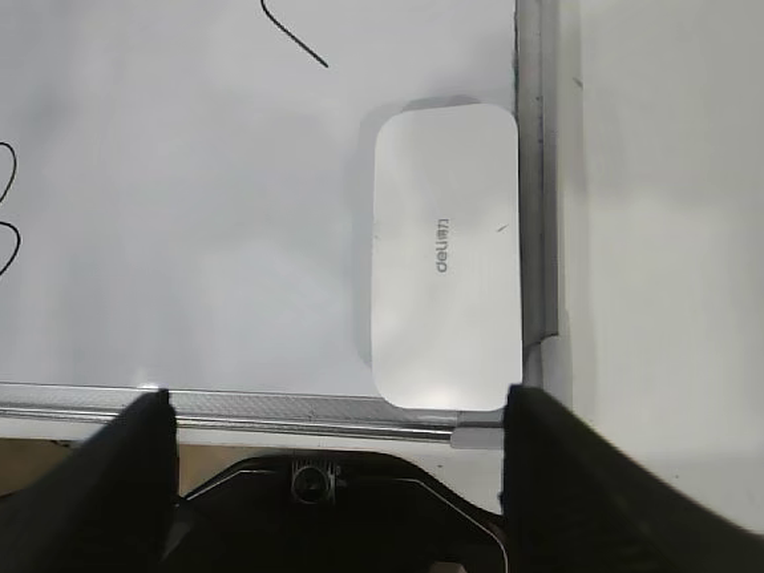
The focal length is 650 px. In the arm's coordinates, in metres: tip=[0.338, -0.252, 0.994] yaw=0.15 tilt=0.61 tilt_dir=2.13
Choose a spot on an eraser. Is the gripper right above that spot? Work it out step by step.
Eraser: at (445, 257)
Going straight down, the gripper lands at: (430, 402)
Gap right in the picture ~ 0.009 m
Gap up in the picture ~ 0.059 m
Picture right, in the arm's axes = (cos(yaw), sin(yaw)) = (cos(0.15), sin(0.15)) = (0.989, 0.149)
Picture up, in the arm's axes = (-sin(yaw), cos(yaw)) = (-0.149, 0.989)
Move = gap right * picture right + gap up * picture up = 0.009 * (0.989, 0.149) + 0.059 * (-0.149, 0.989) = (0.000, 0.060) m
Goal = tip + move = (0.338, -0.252) + (0.000, 0.060) = (0.338, -0.192) m
Length of the move = sqrt(0.000**2 + 0.060**2) = 0.060 m
Lined up (within 0.02 m)? 0.060 >= 0.02, so no
